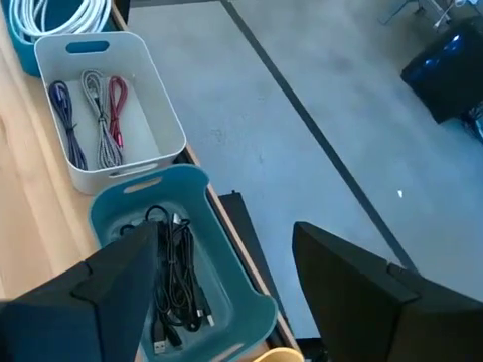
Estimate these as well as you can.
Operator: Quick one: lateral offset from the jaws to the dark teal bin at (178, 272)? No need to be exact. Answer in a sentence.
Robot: To line the gripper up with the dark teal bin at (178, 272), it needs to move 0.03m to the left.
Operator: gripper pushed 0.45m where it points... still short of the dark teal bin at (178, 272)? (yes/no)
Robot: no
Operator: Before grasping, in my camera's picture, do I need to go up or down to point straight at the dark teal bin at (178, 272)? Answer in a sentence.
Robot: The gripper, to aim squarely at the dark teal bin at (178, 272), must move in the image down.
